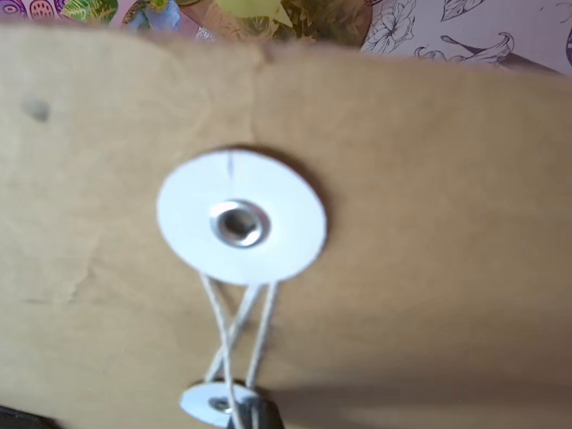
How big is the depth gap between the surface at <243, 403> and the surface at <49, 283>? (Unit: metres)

0.022 meters behind.

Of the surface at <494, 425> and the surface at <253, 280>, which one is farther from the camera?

The farther one is the surface at <494, 425>.

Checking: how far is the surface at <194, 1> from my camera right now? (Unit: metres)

Maybe 0.306 meters.

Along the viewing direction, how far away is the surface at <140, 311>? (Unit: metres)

Depth: 0.072 meters.

